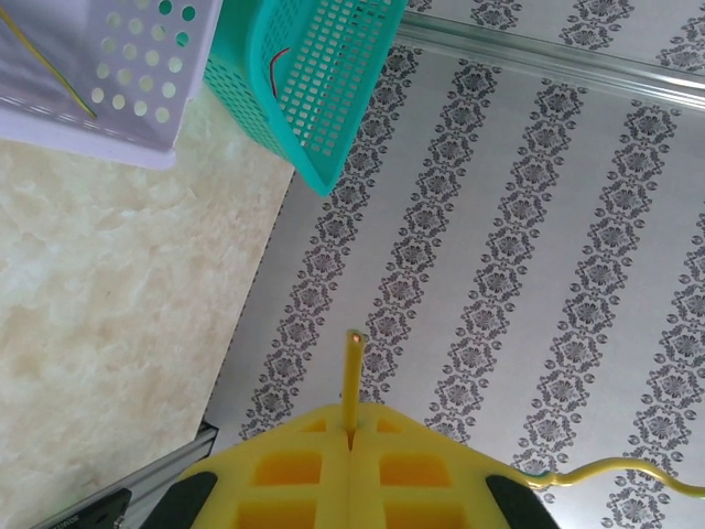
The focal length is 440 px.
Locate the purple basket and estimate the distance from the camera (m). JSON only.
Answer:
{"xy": [143, 88], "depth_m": 0.252}

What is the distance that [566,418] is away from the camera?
618 millimetres

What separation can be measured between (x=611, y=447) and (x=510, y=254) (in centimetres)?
30.7

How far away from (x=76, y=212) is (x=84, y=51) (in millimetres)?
106

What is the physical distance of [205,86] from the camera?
38.6 centimetres

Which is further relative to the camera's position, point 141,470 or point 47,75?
point 141,470

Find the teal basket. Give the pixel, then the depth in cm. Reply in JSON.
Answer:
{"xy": [318, 88], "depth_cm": 49.6}

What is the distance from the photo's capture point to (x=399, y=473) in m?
0.07

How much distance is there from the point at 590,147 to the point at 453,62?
0.841 ft

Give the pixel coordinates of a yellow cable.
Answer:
(353,375)

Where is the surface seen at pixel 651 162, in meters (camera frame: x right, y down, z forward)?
(0.456, -0.157, 0.637)

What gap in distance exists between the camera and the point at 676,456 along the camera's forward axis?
1.935 ft

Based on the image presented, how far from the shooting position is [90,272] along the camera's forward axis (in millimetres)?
332

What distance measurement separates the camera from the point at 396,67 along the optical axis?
2.381ft

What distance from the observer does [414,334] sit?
670 millimetres

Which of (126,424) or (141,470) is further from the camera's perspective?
(141,470)

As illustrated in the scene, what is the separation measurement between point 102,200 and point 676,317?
0.72m

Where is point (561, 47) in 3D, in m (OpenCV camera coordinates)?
(0.328, -0.334, 0.650)

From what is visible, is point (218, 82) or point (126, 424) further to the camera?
point (126, 424)

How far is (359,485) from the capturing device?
0.06 m
